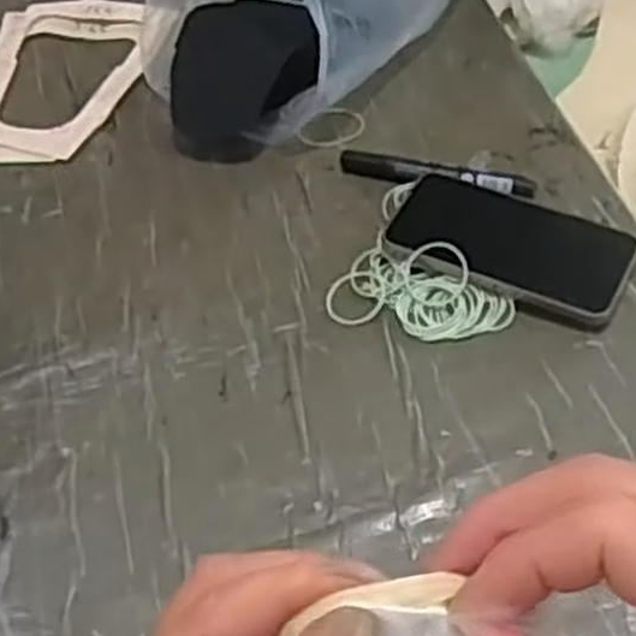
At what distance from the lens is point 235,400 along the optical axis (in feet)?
1.981

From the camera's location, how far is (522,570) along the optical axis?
8.28 inches

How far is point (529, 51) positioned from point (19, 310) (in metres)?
0.480

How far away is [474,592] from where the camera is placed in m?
0.216

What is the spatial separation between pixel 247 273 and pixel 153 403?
116 millimetres

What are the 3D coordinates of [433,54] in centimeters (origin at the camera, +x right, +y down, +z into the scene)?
(9.5, -21.7, 78.9)

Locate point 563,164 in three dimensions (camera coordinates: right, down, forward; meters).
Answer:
(0.176, -0.110, 0.686)

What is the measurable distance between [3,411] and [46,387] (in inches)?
1.19

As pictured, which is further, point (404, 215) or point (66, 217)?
point (66, 217)

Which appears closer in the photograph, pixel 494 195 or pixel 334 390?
pixel 334 390

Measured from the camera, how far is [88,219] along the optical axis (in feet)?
2.377

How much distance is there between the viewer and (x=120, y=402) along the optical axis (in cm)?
61.4

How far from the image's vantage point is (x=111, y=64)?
83.2 cm

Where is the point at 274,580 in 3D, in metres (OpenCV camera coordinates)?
(-0.010, 0.062, 0.227)

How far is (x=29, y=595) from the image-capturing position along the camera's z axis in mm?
541

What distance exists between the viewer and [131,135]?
30.54 inches

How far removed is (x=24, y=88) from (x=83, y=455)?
1.261 feet

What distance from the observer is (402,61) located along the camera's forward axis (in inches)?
30.92

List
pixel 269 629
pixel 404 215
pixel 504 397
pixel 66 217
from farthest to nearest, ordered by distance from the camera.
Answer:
pixel 66 217 > pixel 404 215 > pixel 504 397 > pixel 269 629

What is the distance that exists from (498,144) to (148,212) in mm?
264

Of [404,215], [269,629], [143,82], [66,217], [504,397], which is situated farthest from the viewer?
[143,82]

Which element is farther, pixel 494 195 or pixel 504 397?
pixel 494 195

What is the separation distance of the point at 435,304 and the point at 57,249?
283 millimetres
